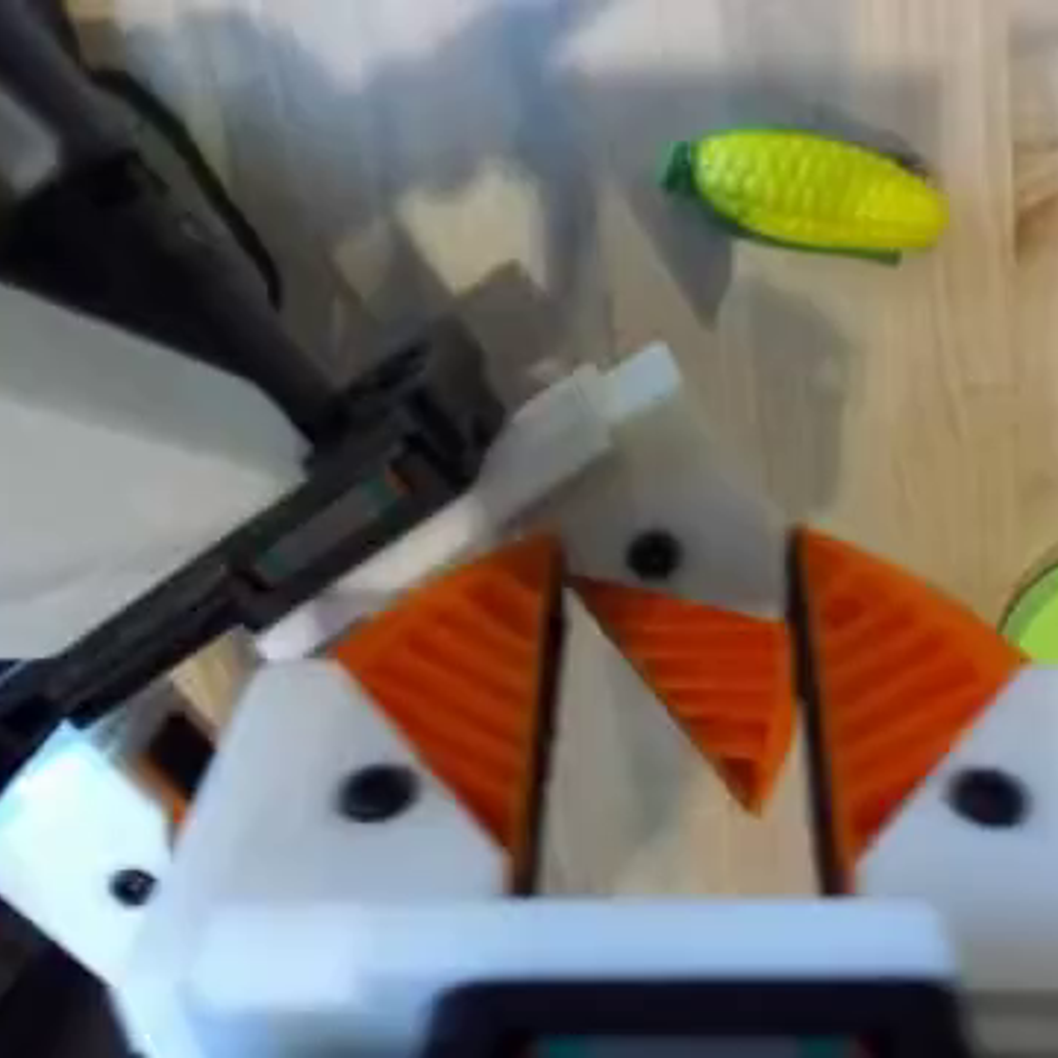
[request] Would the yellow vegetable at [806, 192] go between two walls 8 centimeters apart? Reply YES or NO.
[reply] YES
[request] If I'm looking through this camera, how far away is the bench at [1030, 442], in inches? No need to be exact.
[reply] About 15 inches.
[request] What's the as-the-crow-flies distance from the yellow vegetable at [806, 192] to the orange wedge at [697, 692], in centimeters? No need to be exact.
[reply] Somewhere around 17 centimeters.
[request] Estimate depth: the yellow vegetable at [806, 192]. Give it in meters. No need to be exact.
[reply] Close to 0.32 meters.
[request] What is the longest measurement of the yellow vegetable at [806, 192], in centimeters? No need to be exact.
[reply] I'd say 9 centimeters.
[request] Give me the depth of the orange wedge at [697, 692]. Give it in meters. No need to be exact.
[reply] Close to 0.22 meters.
